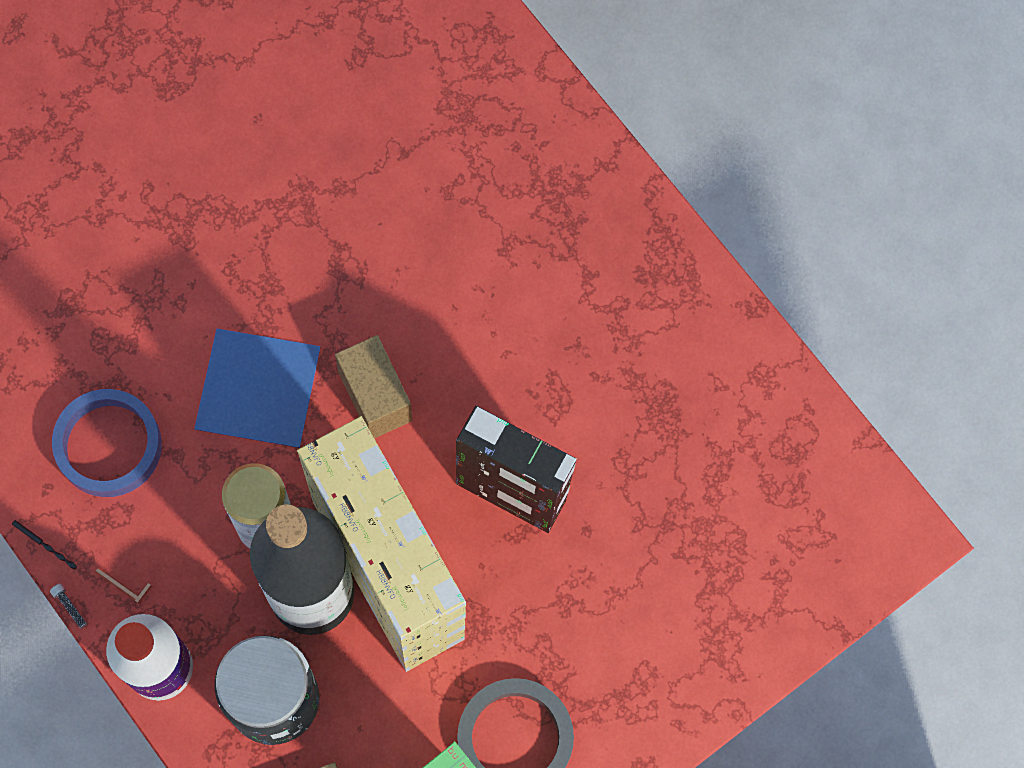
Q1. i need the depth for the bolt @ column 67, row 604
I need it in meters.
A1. 1.82 meters

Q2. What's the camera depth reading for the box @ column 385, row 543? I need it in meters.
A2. 1.64 meters

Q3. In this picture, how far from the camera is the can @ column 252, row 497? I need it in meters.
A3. 1.72 meters

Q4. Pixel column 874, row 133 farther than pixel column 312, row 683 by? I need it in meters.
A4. 1.13 meters

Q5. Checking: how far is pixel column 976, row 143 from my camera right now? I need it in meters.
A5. 2.84 meters

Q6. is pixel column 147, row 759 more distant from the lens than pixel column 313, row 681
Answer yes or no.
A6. yes

